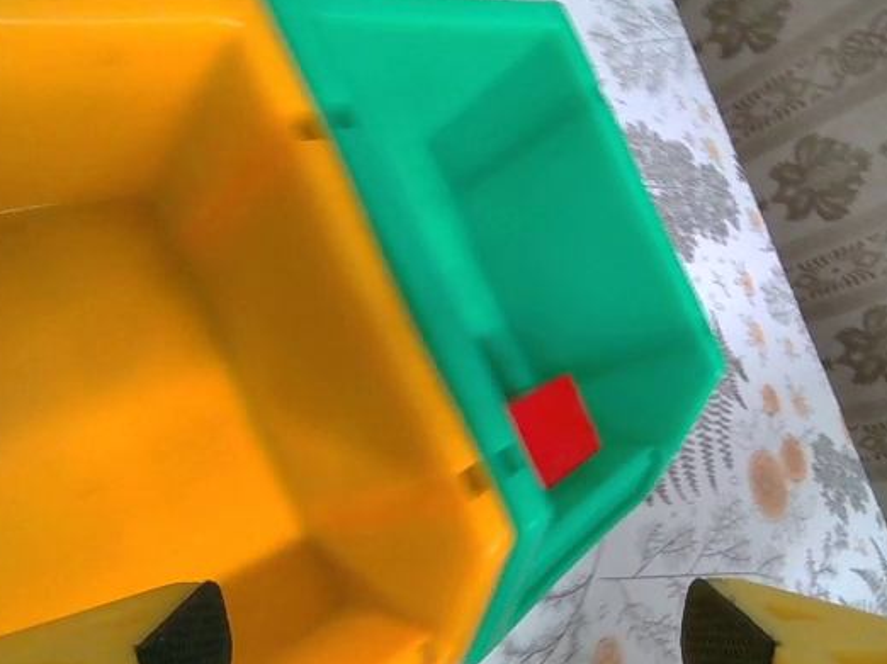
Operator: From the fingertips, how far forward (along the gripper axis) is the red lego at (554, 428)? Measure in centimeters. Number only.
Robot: 13.3
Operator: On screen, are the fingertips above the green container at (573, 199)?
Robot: no
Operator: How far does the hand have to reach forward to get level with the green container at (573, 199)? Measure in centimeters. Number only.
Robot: 16.4
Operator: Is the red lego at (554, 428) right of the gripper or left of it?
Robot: right
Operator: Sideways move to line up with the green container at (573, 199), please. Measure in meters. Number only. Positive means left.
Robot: -0.043
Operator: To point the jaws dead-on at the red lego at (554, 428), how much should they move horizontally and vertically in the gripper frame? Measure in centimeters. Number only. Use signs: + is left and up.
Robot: [-3.7, -5.0]
